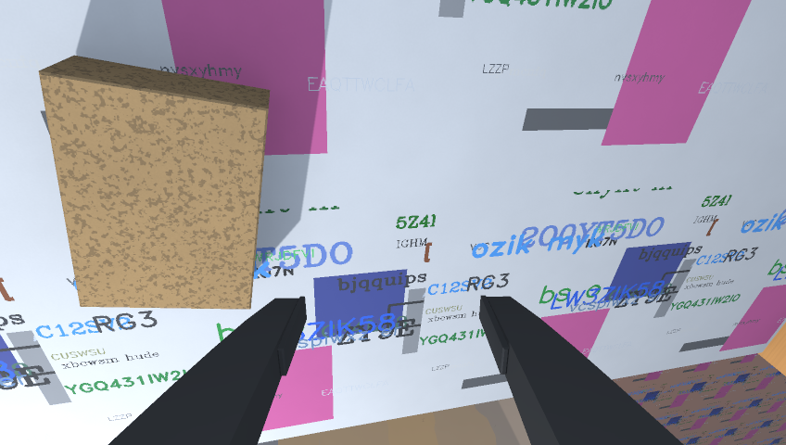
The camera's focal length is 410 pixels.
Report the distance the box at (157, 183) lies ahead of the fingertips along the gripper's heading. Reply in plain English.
Roughly 0.041 meters ahead of the tips.

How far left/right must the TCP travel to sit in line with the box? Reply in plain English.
About 0.091 meters to the left.

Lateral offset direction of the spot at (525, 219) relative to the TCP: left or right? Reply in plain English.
Easy: right.

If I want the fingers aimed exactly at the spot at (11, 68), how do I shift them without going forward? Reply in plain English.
It needs 0.141 meters to the left and 0.072 meters up.

